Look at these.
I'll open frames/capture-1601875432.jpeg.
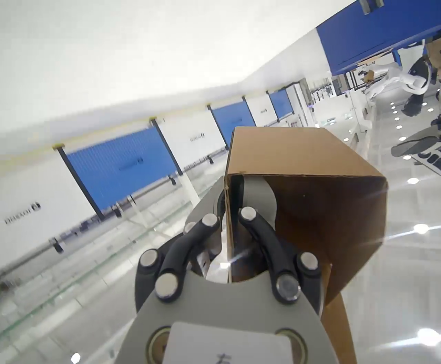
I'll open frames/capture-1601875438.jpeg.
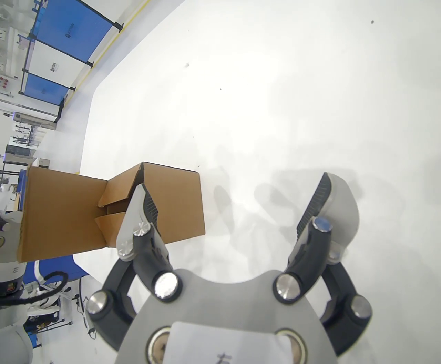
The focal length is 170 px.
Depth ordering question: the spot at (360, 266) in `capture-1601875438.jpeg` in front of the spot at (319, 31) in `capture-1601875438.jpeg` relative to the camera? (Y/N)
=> Y
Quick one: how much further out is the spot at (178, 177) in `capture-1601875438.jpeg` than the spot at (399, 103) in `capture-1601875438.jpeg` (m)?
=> Approximately 0.066 metres.
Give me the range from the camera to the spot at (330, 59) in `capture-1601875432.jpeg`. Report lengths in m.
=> Maybe 1.000 metres.
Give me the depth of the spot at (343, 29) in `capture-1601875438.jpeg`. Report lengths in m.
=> The camera is 0.153 metres from the spot at (343, 29) in `capture-1601875438.jpeg`.
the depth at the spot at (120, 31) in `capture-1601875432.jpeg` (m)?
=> It's 0.242 metres away.
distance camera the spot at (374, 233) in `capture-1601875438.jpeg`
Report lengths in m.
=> Its depth is about 0.120 metres.
